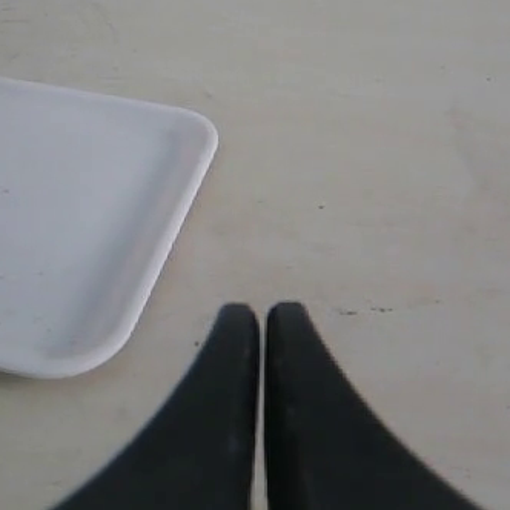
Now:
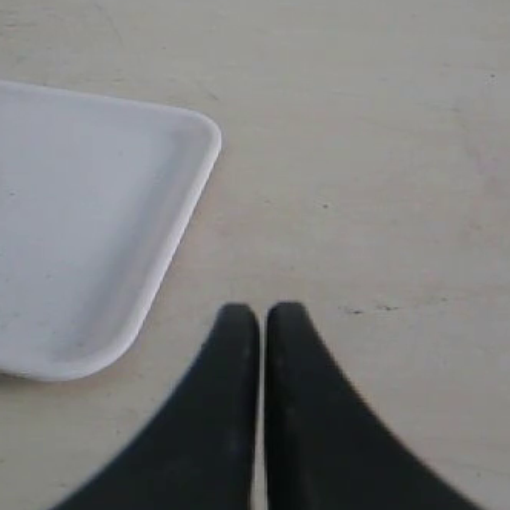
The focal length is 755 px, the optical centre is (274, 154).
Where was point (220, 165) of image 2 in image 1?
[215, 164]
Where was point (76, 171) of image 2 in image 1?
[71, 168]
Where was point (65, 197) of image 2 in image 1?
[60, 194]
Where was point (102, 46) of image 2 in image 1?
[98, 44]
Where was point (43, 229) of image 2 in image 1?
[38, 227]
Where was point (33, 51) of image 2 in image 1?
[29, 48]
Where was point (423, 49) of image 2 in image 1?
[419, 52]
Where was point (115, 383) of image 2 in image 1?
[109, 381]
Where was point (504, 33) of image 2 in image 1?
[500, 36]
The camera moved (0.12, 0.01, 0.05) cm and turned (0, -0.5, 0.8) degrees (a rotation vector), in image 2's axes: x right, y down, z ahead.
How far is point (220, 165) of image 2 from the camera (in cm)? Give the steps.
Same point in image 1: (215, 164)
Lens distortion: small
Without the rotation = (215, 164) rotated by (0, 0.5, -0.8) degrees = (222, 165)
Parallax in x = 222 - 220 = 2 px, too small to triangulate
Estimated depth ≈ 42.8 cm
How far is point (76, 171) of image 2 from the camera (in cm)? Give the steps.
Same point in image 1: (71, 168)
Lens distortion: small
Without the rotation = (71, 168) rotated by (0, 0.5, -0.8) degrees = (78, 171)
Parallax in x = 78 - 76 = 2 px, too small to triangulate
Estimated depth ≈ 41.6 cm
